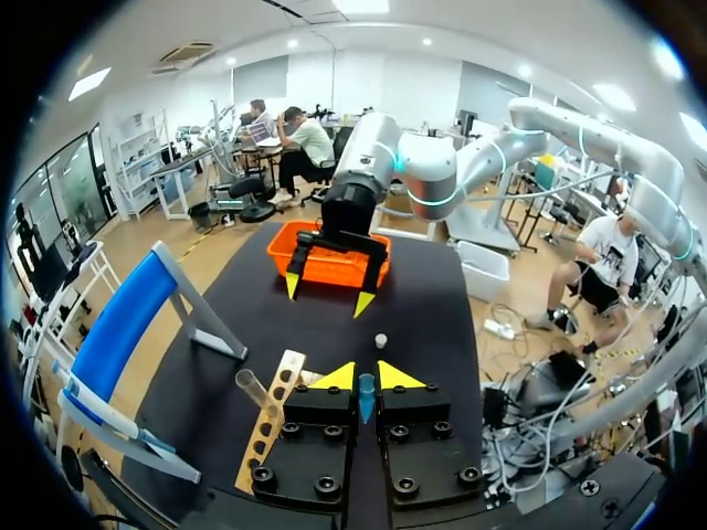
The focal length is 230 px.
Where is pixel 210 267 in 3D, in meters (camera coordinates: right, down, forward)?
(-1.341, -0.076, 1.717)

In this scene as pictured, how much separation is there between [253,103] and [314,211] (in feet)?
5.393

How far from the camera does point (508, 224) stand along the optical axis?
8.233 ft

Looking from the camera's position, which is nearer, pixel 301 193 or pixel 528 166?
pixel 301 193

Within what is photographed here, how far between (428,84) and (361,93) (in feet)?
4.536

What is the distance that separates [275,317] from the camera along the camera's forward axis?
1.633 feet

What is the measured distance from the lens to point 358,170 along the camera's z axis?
0.325m

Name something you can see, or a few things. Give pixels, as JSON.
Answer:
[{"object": "pipette", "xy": [366, 400]}]

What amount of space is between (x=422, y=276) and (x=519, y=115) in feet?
1.693

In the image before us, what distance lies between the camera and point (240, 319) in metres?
0.483

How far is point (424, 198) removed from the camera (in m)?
0.409

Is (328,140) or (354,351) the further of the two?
(328,140)

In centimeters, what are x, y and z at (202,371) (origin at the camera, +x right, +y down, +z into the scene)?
(-33.9, 19.8, 37.4)

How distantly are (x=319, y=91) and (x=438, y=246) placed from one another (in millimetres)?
5059

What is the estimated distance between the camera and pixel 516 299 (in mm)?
1628

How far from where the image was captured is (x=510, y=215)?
2.756m

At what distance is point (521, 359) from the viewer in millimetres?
1222

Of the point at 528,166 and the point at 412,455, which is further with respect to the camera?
the point at 528,166
